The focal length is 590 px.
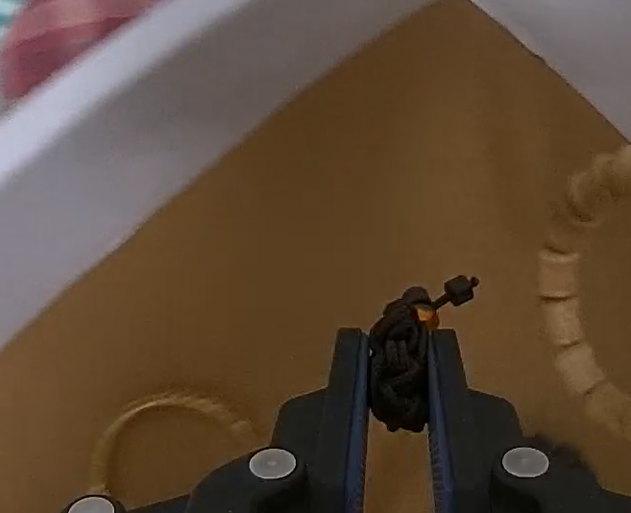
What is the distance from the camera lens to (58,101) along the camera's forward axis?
142 millimetres

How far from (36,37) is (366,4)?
0.151m

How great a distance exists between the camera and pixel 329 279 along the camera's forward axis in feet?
0.762

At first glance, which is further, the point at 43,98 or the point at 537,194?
the point at 537,194

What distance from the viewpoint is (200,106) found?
0.191 m

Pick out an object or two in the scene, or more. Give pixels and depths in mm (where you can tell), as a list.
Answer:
- patterned cloth (90, 12): 243 mm
- white box (31, 177): 145 mm
- dark knotted cord (401, 366)
- wooden bead bracelet (597, 301)
- gold bangle (153, 420)

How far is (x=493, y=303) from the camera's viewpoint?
236mm

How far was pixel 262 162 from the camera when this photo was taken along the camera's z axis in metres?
0.243

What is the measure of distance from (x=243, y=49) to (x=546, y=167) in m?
0.154

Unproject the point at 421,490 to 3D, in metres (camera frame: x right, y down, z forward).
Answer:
(0.038, 0.089, 0.211)

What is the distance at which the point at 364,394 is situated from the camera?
9.9 centimetres

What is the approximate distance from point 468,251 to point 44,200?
0.542 feet

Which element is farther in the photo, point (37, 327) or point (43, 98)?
point (37, 327)

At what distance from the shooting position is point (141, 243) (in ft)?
0.745

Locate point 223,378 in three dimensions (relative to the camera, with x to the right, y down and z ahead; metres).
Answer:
(-0.035, 0.046, 0.216)

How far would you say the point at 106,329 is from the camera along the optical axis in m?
0.216

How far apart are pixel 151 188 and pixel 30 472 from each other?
4.66 inches

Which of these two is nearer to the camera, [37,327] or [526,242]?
[37,327]
